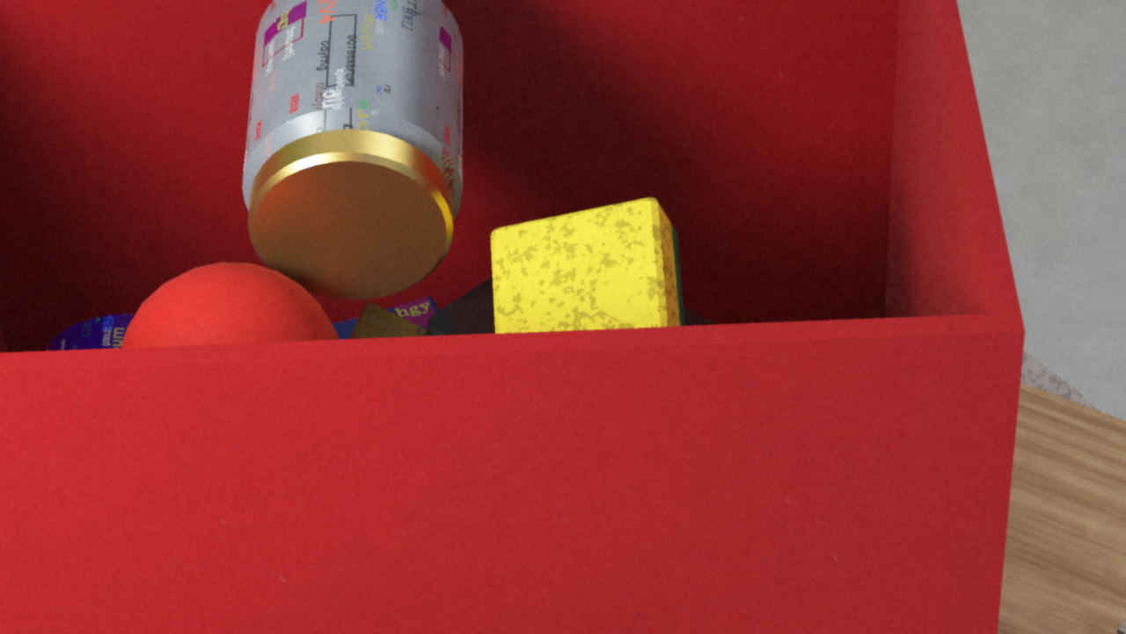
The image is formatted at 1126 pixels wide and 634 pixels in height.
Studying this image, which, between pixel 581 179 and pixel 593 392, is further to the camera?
pixel 581 179

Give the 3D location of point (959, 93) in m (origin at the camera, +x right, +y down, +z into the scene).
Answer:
(0.126, -0.071, 0.828)

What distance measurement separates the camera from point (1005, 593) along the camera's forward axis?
0.962 m

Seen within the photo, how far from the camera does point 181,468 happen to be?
0.777 m

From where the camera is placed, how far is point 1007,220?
8.532 ft

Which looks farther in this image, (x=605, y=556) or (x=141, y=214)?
(x=141, y=214)

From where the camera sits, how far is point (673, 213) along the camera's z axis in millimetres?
1038

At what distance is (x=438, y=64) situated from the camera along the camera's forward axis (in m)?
0.886

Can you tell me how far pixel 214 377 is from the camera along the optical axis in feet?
2.469

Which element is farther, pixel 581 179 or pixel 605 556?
pixel 581 179

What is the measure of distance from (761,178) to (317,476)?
30.7 centimetres

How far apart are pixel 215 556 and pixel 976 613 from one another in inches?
9.37

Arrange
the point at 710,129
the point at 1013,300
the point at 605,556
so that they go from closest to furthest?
the point at 1013,300, the point at 605,556, the point at 710,129

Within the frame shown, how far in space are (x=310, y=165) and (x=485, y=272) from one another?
0.226 meters

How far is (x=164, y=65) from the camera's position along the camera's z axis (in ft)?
3.244

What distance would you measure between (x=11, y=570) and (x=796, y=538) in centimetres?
24.2

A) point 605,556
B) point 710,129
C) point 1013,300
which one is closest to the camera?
point 1013,300

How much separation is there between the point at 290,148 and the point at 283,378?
11.9cm

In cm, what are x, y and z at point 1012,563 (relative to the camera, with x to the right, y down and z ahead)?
(16.7, 9.2, 97.3)

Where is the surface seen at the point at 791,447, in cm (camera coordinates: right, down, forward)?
(6.8, 3.9, 77.2)

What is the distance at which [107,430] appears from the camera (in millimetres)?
766

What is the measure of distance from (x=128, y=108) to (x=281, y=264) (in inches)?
6.40

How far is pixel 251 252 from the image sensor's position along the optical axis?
105.0cm
